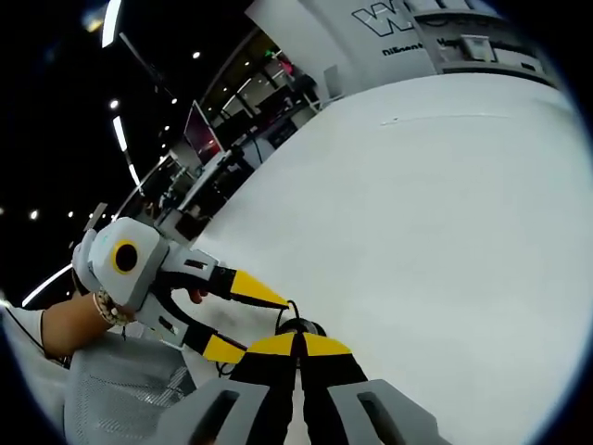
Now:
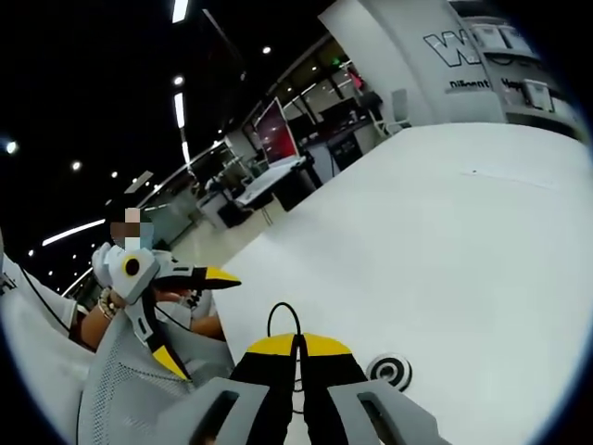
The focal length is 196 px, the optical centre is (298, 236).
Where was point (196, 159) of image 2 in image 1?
[146, 179]
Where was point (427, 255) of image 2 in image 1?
[342, 209]
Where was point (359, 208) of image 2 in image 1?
[281, 184]
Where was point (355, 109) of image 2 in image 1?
[289, 95]
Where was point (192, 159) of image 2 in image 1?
[142, 180]
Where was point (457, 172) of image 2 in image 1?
[379, 125]
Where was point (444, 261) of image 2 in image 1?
[360, 211]
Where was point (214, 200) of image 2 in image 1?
[170, 216]
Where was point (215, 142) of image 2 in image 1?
[161, 157]
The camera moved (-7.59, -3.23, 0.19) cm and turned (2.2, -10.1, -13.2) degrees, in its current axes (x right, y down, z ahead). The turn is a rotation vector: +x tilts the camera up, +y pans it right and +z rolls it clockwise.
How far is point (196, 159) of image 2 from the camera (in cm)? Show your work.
Match in image 1: (146, 179)
Lens distortion: too large to triangulate
Estimated depth: about 438.1 cm
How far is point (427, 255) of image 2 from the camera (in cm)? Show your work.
Match in image 1: (342, 209)
Lens distortion: too large to triangulate
Estimated depth: about 22.8 cm
